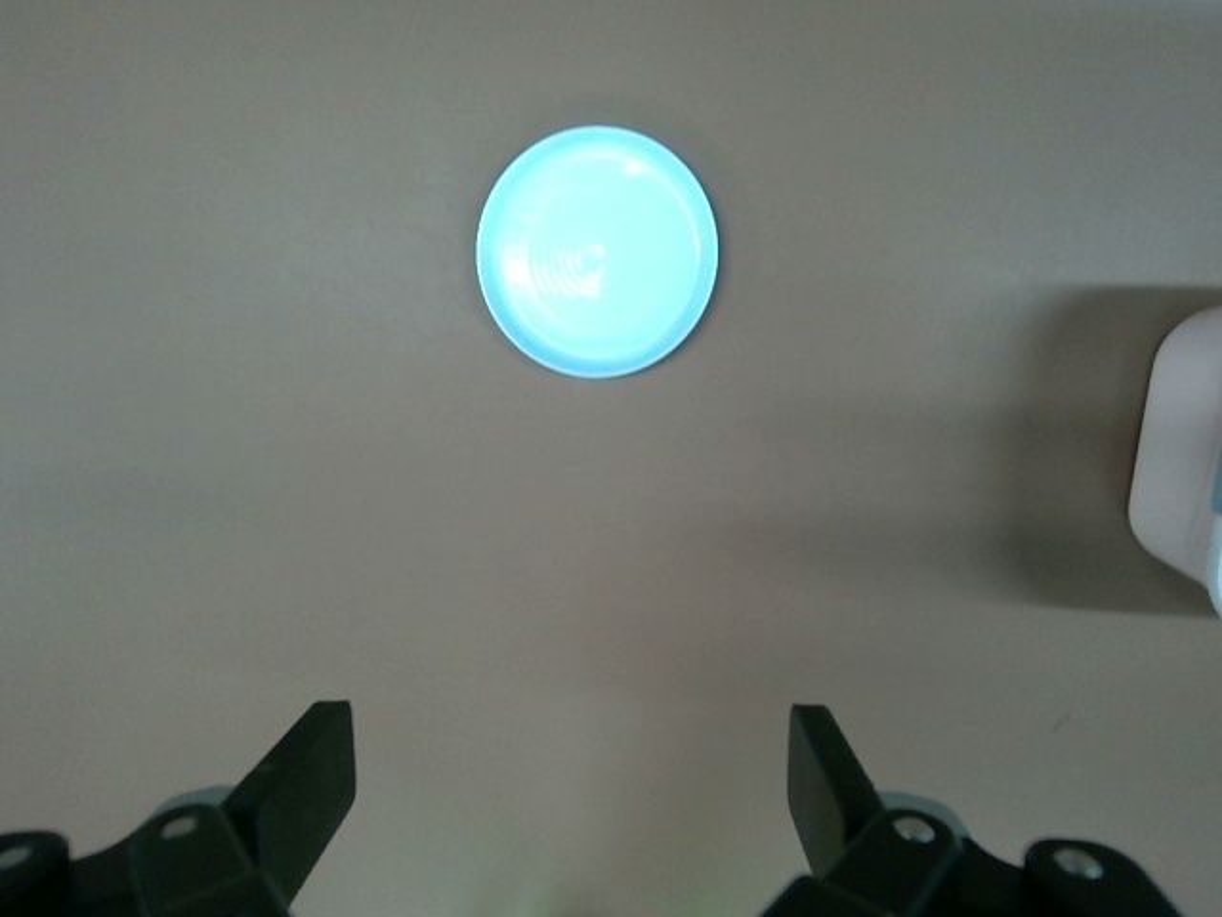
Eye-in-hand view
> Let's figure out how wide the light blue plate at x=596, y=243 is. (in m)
Approximately 0.183 m.
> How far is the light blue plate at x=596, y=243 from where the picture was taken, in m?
Approximately 0.572 m.
